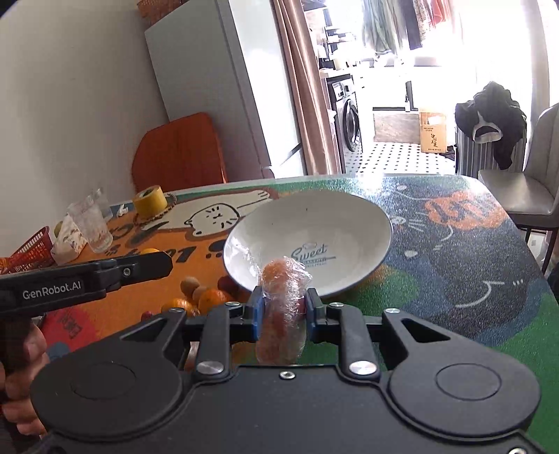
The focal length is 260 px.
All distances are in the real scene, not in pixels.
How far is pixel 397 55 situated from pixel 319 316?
7.624 ft

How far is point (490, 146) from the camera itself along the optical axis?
1016 mm

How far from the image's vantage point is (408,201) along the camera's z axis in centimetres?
38.7

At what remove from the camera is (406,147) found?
248.1cm

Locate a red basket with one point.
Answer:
[24,249]

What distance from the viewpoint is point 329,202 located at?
1.223 ft

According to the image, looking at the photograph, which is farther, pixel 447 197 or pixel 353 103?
pixel 353 103

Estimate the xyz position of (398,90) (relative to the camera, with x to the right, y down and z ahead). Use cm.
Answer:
(122.5, -153.9, 237.7)

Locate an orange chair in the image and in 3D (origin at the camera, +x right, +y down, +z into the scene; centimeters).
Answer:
(178, 153), at (-47.4, -33.8, 104.3)

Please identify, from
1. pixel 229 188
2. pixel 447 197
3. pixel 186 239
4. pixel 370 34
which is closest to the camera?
pixel 447 197

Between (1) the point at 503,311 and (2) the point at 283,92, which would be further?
(2) the point at 283,92

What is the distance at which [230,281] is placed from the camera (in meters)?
0.291

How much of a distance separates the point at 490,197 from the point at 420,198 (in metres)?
0.137

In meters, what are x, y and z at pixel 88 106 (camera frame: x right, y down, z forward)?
(-0.835, -0.520, 0.764)

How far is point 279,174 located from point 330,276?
903 mm

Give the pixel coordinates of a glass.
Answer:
(91, 223)

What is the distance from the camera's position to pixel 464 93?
75.03 inches

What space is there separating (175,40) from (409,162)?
211.1 centimetres

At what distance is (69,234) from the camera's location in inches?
18.76

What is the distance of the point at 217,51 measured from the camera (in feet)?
2.716
